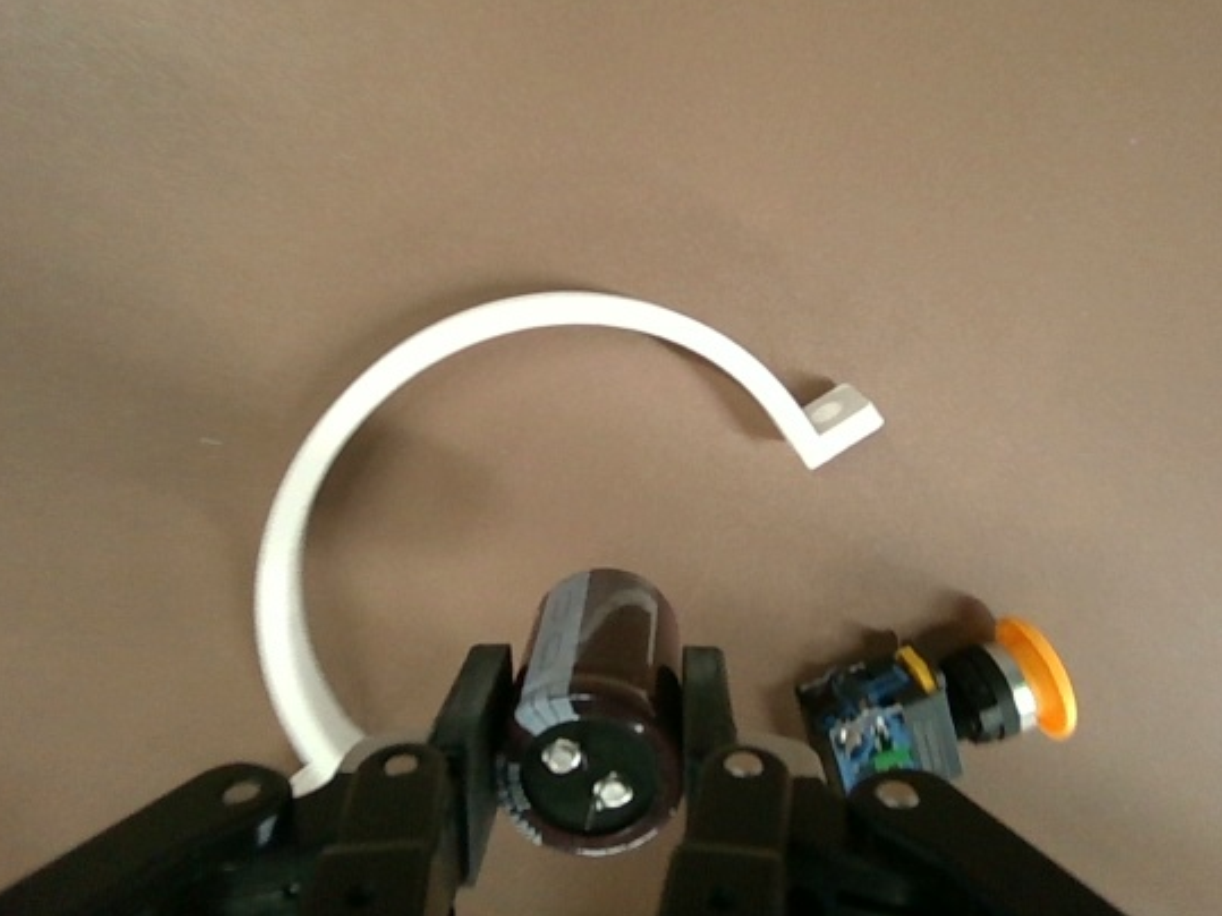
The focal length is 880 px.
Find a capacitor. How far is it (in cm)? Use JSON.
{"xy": [599, 704], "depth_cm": 12.9}
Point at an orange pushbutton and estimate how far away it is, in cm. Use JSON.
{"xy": [982, 690], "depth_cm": 26.1}
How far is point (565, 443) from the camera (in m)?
0.251
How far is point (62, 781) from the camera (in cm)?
23.7
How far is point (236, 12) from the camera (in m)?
0.217
